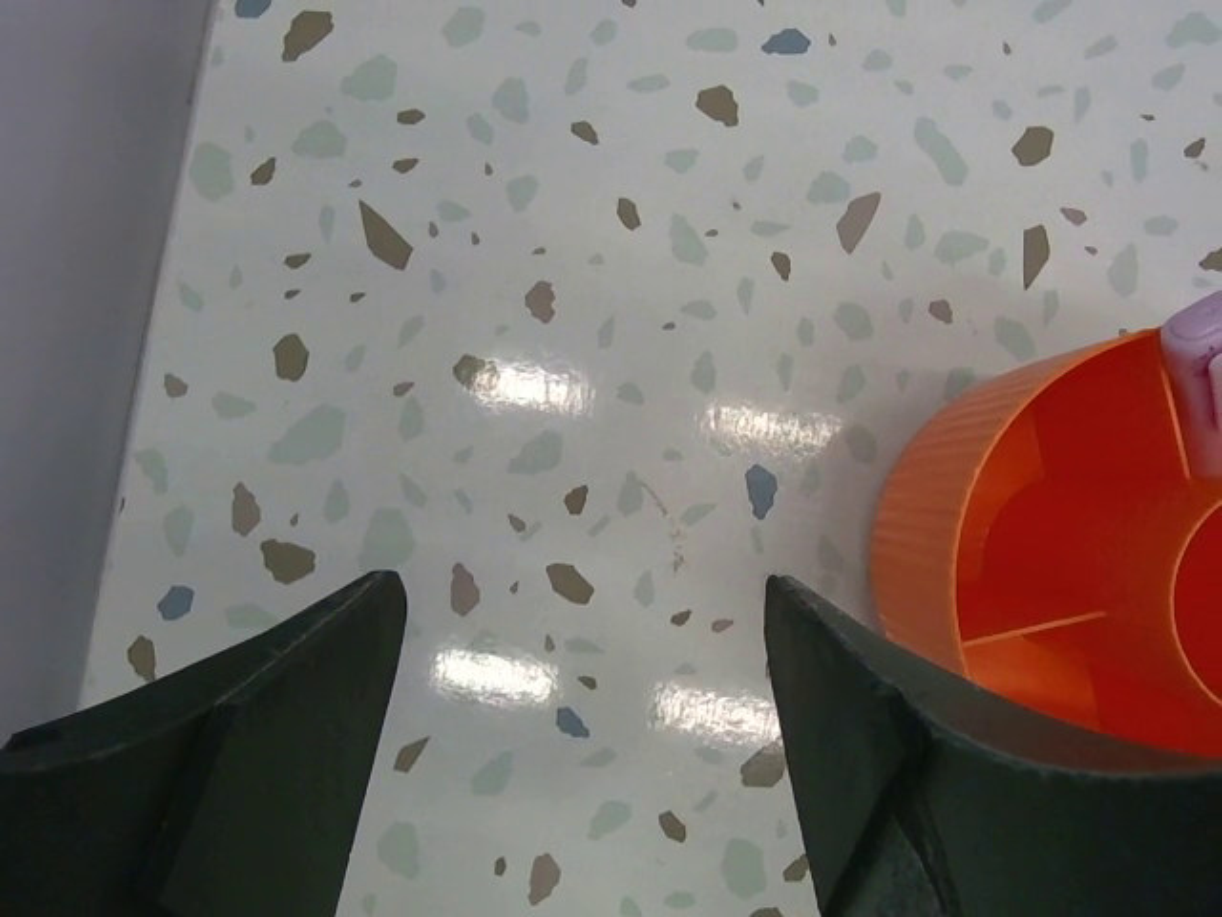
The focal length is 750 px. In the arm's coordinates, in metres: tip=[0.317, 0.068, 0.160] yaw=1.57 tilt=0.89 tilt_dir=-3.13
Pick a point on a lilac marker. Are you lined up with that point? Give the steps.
Lilac marker: pixel (1190, 335)
Going straight down, the gripper lands at: (604, 542)
Gap right in the image ≈ 0.151 m
Gap up in the image ≈ 0.060 m
Image right, in the arm's axes = (cos(yaw), sin(yaw)) = (cos(1.57), sin(1.57)) = (0.001, 1.000)
Image up, in the arm's axes = (-sin(yaw), cos(yaw)) = (-1.000, 0.001)
Move = gap right · image right + gap up · image up = 0.151 · (0.001, 1.000) + 0.060 · (-1.000, 0.001) = (-0.060, 0.151) m
Target = tip + move = (0.317, 0.068) + (-0.060, 0.151) = (0.257, 0.219) m
Length of the move = √((-0.060)² + 0.151²) = 0.162 m
Lined up (within 0.02 m)? 0.162 ≥ 0.02, so no
